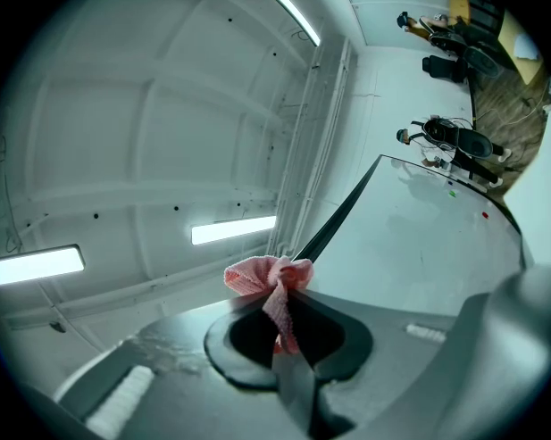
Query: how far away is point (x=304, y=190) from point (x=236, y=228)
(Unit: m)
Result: 1.779 m
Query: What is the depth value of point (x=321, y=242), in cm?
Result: 17.2 cm
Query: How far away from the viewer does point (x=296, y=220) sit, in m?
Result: 2.983 m
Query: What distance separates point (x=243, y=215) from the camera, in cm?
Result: 262.8 cm
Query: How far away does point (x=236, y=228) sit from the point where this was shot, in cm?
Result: 149.3 cm
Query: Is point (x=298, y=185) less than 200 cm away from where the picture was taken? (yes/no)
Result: no
